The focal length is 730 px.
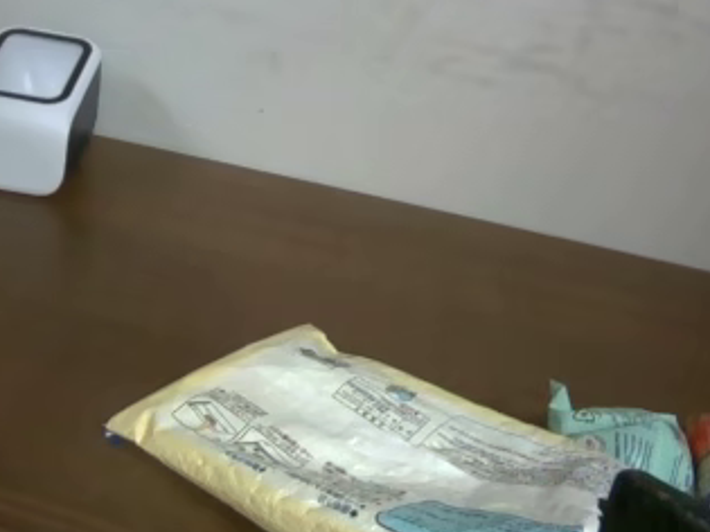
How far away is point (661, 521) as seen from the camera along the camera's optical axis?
0.090 meters

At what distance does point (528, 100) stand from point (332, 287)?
235mm

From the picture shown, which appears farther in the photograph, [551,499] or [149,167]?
[149,167]

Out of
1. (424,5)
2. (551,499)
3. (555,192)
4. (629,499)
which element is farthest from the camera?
(555,192)

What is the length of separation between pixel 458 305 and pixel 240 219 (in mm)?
171

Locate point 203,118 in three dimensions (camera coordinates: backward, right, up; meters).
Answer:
(-0.616, -0.131, 0.128)

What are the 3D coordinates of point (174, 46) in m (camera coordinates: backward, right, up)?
(-0.587, -0.150, 0.183)

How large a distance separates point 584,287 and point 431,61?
208mm

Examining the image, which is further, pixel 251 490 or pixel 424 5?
pixel 424 5

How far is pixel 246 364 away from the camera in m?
0.357

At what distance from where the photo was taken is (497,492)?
289mm

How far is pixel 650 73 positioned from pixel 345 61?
0.229m

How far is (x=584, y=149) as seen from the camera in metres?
0.619

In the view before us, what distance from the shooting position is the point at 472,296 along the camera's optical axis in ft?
1.732

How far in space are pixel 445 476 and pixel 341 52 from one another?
383 millimetres

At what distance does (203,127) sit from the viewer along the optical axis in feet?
2.032

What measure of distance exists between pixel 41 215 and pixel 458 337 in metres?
0.292

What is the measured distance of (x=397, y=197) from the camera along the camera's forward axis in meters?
0.644

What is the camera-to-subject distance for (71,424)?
328 millimetres

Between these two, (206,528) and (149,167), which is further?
(149,167)

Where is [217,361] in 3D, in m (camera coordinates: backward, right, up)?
(-0.358, -0.068, -0.047)

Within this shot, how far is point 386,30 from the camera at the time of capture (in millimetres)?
576

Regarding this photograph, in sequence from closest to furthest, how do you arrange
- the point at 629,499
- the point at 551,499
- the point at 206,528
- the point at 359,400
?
the point at 629,499 < the point at 551,499 < the point at 206,528 < the point at 359,400
